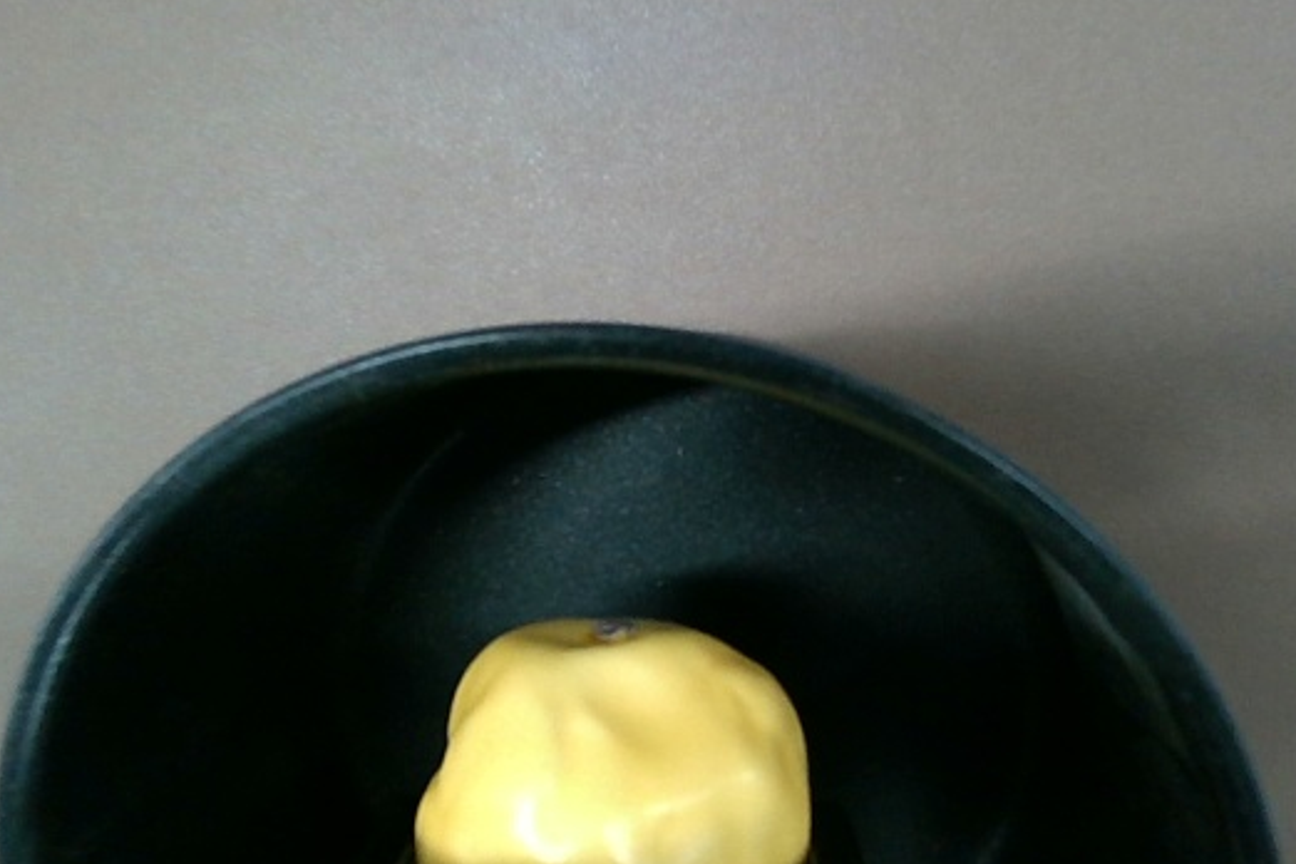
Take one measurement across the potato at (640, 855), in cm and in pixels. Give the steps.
Actual size: about 5.5 cm
Edge pixels: (415, 855), (808, 855)
Size in pixels = 808 - 415 = 393 px
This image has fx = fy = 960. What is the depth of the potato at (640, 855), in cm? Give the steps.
Depth = focal length * actual size / size in pixels = 960 * 5.5 / 393 = 13.4 cm
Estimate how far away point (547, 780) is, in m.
0.129
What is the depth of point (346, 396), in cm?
11.1
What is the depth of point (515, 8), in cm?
18.0
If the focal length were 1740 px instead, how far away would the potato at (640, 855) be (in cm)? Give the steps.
Depth = focal length * actual size / size in pixels = 1740 * 5.5 / 393 = 24.4 cm
